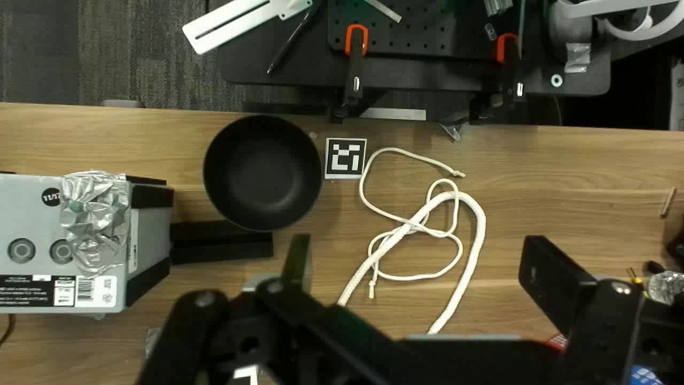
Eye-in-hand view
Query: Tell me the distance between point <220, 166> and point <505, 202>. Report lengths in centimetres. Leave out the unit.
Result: 49.5
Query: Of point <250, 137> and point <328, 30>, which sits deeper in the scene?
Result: point <250, 137>
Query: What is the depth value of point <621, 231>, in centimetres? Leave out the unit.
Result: 74.6
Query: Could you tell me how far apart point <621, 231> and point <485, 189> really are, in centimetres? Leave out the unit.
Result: 28.9
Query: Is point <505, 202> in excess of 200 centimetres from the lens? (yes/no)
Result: No.
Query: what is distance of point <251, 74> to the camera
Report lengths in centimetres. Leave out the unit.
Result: 51.6
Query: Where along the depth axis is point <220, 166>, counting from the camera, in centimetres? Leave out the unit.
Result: 59.4
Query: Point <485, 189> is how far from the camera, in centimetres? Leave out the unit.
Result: 70.1
